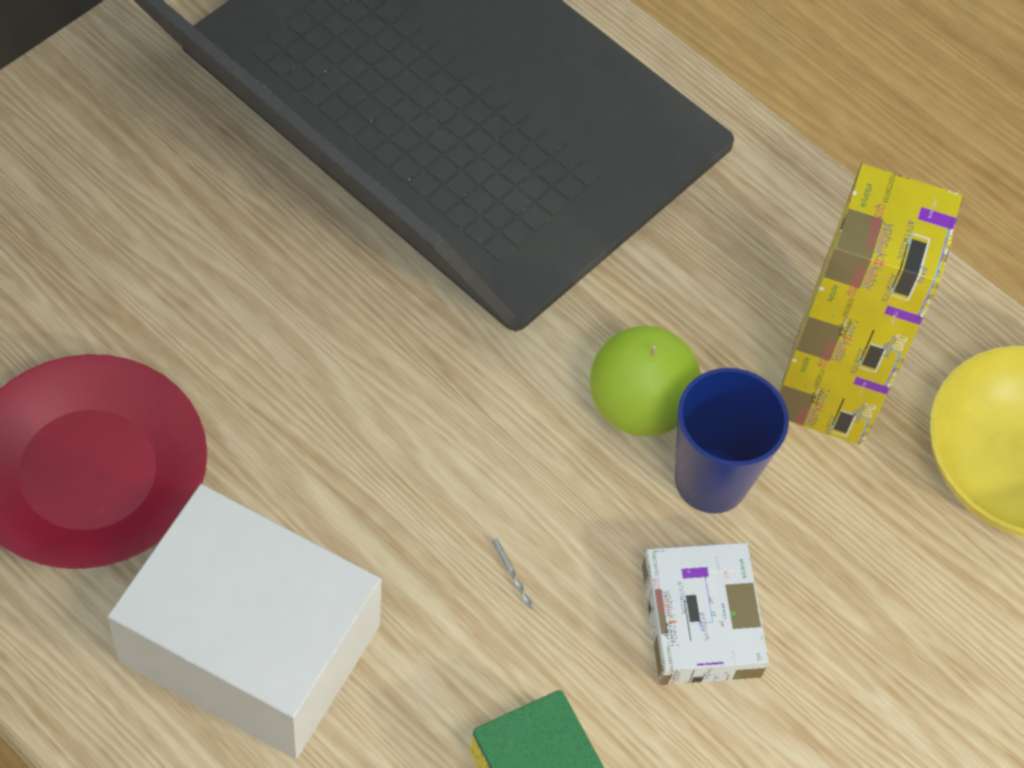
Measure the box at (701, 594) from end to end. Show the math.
Physical size ≈ 8.9 cm
Edge pixels: (694, 546), (715, 680)
Apparent size = √((715 − 694)² + (680 − 546)²) = 136 px
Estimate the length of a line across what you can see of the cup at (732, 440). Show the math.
Physical size ≈ 7.0 cm
Edge pixels: (676, 438), (782, 443)
Apparent size = √((782 − 676)² + (443 − 438)²) = 106 px
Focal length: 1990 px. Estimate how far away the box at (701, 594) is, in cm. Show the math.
Distance = focal length × physical size / apparent size = 1990 × 8.9 / 136 = 130.2 cm
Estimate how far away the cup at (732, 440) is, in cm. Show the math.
Distance = focal length × physical size / apparent size = 1990 × 7.0 / 106 = 131.4 cm
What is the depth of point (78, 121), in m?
1.48
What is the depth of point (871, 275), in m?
1.22
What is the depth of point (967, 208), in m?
2.27
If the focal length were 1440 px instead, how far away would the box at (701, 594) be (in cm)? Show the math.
Distance = focal length × physical size / apparent size = 1440 × 8.9 / 136 = 94.2 cm
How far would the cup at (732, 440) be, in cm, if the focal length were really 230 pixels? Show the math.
Distance = focal length × physical size / apparent size = 230 × 7.0 / 106 = 15.2 cm
